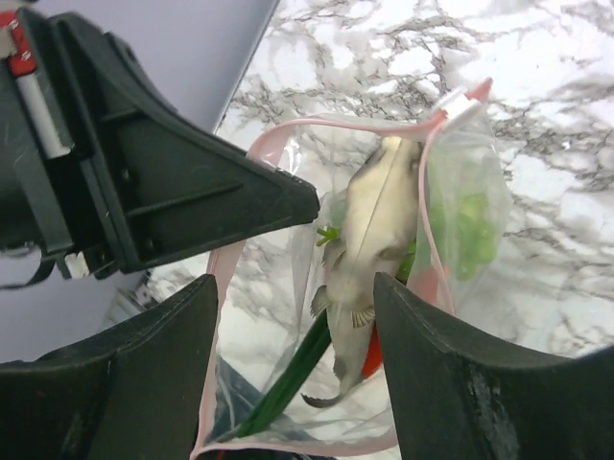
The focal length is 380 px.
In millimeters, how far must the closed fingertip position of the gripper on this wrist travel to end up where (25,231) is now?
113

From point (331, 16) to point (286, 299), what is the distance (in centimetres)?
40.6

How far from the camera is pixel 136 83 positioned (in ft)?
0.49

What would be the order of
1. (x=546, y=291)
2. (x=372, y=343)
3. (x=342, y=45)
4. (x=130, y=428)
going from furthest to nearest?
(x=342, y=45) → (x=546, y=291) → (x=372, y=343) → (x=130, y=428)

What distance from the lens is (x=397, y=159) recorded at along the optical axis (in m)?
0.19

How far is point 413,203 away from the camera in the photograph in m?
0.20

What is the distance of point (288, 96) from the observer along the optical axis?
1.803 feet

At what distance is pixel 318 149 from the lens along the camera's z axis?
50.4cm

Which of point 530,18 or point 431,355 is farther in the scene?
point 530,18

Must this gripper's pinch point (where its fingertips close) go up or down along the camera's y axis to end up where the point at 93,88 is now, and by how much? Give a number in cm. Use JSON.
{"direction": "up", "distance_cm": 7.5}

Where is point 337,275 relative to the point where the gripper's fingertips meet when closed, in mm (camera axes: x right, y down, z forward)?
(21, 3, 49)

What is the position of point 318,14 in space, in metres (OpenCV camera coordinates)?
(0.014, -0.321, 0.552)

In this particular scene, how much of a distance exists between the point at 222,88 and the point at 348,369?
0.57 m

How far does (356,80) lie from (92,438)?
1.643ft

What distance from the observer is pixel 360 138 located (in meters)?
0.47

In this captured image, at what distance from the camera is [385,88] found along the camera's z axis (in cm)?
47.3

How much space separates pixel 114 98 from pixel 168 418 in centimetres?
12.1

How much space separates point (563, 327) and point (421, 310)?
0.31 meters

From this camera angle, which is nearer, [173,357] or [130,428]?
[130,428]

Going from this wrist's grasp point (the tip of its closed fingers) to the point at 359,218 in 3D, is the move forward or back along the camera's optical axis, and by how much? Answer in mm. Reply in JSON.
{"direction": "forward", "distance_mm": 44}

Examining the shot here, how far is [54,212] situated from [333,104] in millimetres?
424

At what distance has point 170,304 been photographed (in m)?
0.11

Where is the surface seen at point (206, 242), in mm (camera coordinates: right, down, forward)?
(-45, 5, 165)

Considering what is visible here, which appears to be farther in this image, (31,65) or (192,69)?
(192,69)

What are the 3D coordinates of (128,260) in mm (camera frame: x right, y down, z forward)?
(-74, 11, 152)

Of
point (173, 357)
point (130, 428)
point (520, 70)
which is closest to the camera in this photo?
point (130, 428)

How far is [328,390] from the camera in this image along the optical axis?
42.5cm
